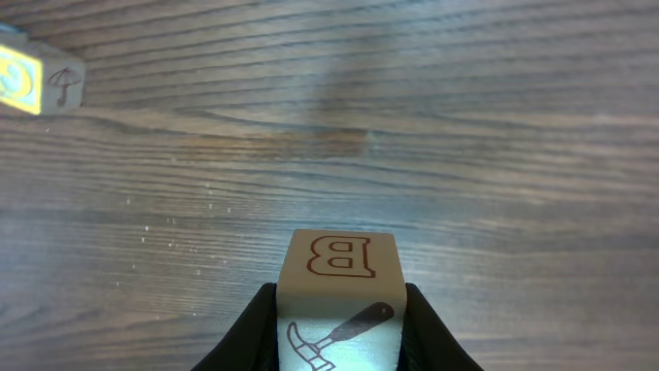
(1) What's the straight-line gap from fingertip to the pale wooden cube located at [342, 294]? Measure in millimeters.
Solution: ~18 millimetres
